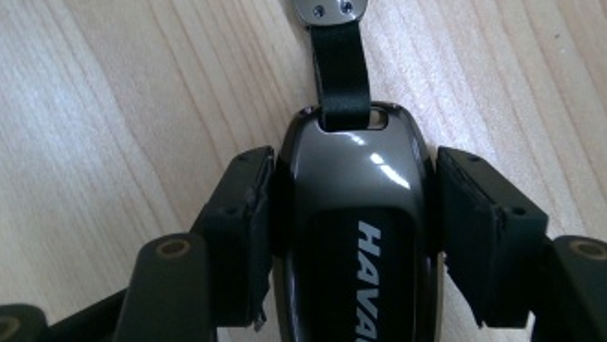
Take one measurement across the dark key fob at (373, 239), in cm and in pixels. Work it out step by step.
Physical size ≈ 3.3 cm
Opposite edges: (274, 239), (436, 239)
Size in pixels = 436 − 274 = 162 px
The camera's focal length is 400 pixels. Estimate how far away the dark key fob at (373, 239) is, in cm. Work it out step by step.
Distance from the camera = focal length × physical size ÷ size in pixels = 400 × 3.3 ÷ 162 = 8.1 cm
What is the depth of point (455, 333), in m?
0.11
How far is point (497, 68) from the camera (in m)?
0.11
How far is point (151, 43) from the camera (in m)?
0.11
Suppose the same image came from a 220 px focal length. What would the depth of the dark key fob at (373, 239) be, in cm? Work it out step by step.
Distance from the camera = focal length × physical size ÷ size in pixels = 220 × 3.3 ÷ 162 = 4.5 cm
